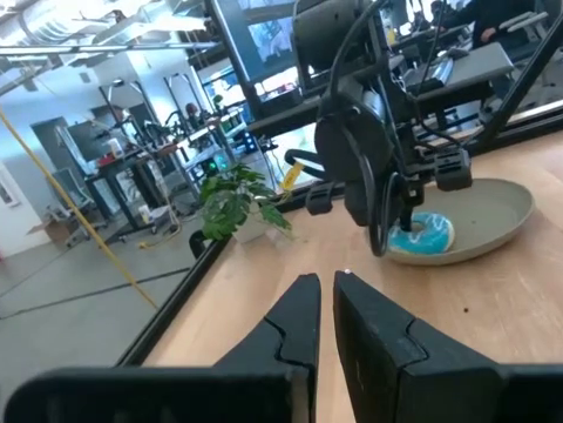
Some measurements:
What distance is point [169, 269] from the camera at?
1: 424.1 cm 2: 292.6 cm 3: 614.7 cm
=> 2: 292.6 cm
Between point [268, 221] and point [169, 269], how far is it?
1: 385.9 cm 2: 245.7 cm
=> 2: 245.7 cm
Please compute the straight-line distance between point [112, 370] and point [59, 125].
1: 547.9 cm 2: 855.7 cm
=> 1: 547.9 cm
